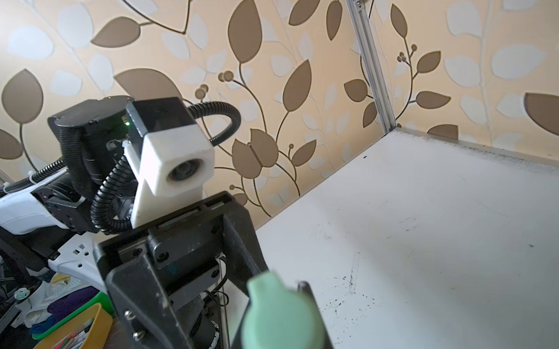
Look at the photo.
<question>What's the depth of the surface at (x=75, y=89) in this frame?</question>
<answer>21.4 inches</answer>
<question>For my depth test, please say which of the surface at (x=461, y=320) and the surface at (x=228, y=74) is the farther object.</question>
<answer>the surface at (x=228, y=74)</answer>
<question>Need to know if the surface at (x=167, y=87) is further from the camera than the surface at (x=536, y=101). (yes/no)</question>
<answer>yes</answer>
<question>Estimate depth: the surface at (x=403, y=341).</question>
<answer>13.7 inches</answer>
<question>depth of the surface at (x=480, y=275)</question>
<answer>14.1 inches</answer>
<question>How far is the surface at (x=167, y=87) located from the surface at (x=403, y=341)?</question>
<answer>27.8 inches</answer>
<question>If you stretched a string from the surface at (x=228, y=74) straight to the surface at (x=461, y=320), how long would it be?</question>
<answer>26.9 inches</answer>
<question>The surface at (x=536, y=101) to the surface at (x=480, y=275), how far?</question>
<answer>13.3 inches</answer>
